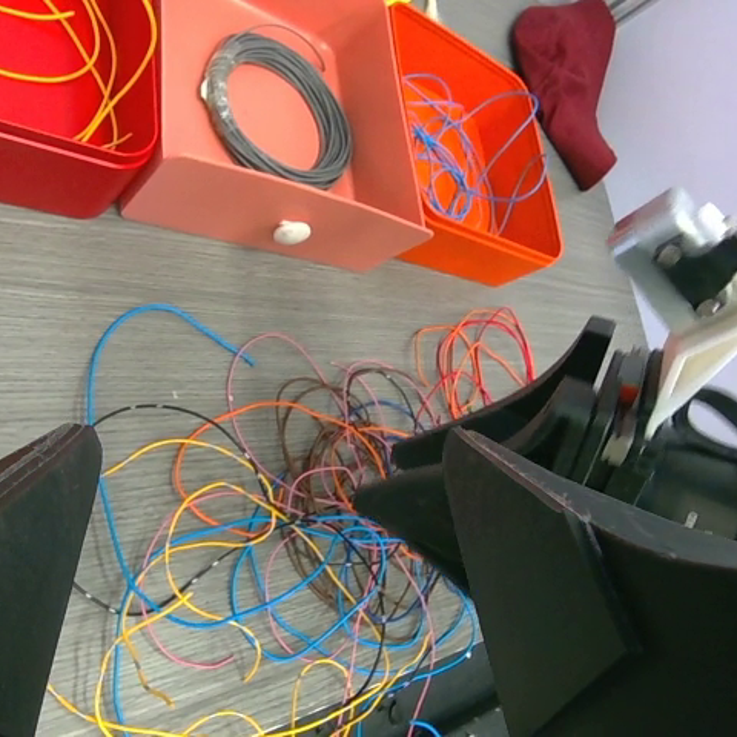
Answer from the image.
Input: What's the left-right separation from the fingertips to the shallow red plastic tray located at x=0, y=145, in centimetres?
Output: Centering the tool tip on the shallow red plastic tray located at x=0, y=145 calls for a sideways translation of 11.1 centimetres left.
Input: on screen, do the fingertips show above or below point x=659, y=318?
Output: In the photo, the fingertips are below point x=659, y=318.
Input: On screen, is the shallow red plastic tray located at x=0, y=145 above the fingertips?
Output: Yes.
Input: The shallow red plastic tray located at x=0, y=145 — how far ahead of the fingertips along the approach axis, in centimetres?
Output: In the pointing direction, the distance still to close between the jaws and the shallow red plastic tray located at x=0, y=145 is 14.8 centimetres.
